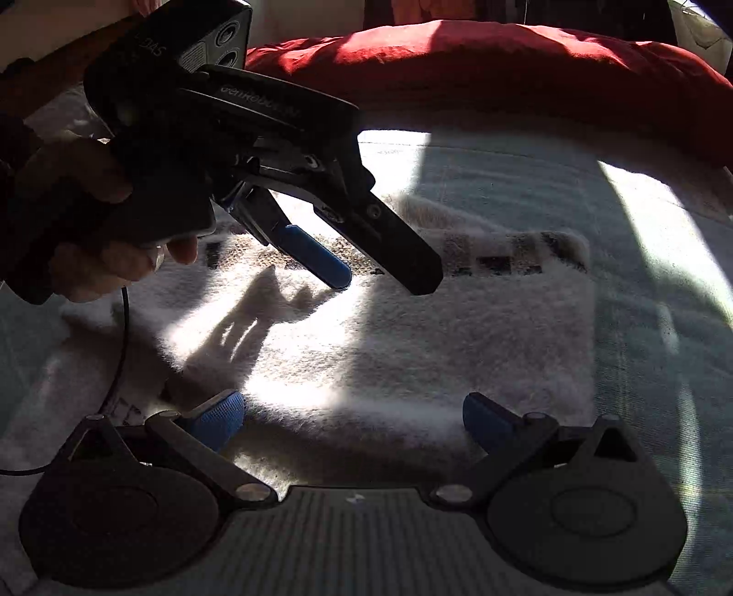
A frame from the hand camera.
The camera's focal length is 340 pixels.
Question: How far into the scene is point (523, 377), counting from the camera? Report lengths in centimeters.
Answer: 15.5

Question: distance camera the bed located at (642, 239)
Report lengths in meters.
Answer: 0.241

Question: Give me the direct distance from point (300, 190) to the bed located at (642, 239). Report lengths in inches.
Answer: 12.8

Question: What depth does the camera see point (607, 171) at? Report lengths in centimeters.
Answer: 31.9

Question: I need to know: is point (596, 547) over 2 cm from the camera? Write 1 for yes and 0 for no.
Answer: 1

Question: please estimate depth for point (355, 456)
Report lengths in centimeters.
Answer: 16.4

